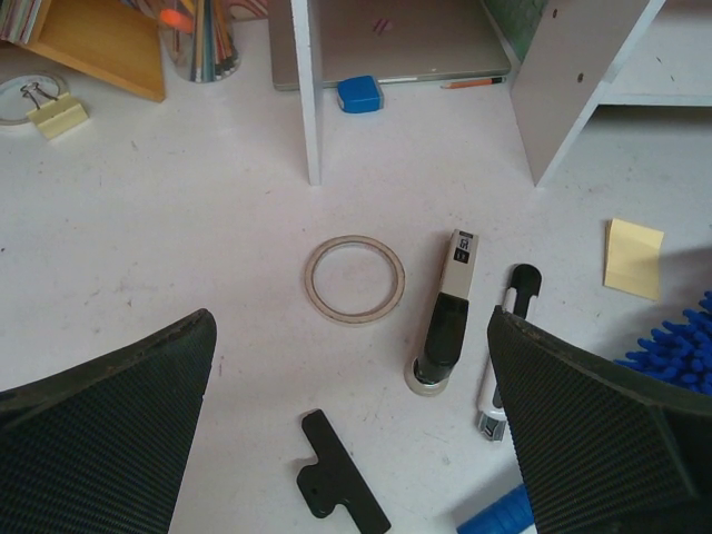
[request] Determine which is closer to the fingertips between the long blue fluffy microfiber duster at pixel x=675, y=356 and the small yellow paper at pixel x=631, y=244. Tell me briefly.
[reply] That would be the long blue fluffy microfiber duster.
